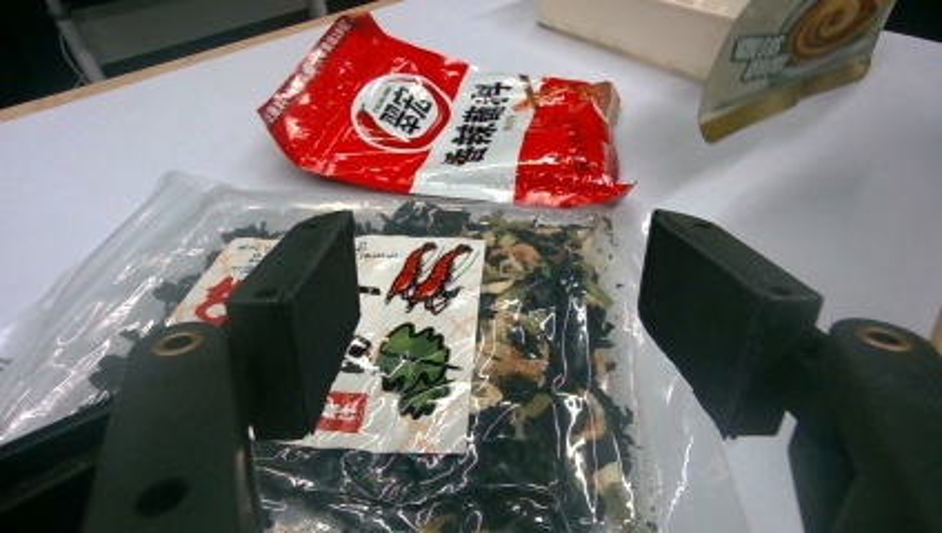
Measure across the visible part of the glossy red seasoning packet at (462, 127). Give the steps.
Physical size ≈ 20.9 cm
Edge pixels: (290, 79), (617, 172)
Apparent size = sqrt((617 - 290)^2 + (172 - 79)^2) = 340 px
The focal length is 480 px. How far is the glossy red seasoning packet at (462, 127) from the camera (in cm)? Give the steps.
Depth = focal length * physical size / apparent size = 480 * 20.9 / 340 = 29.5 cm
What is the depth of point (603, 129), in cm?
28.7
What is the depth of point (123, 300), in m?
0.202
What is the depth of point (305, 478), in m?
0.143
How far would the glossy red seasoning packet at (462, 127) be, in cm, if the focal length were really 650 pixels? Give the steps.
Depth = focal length * physical size / apparent size = 650 * 20.9 / 340 = 40.0 cm
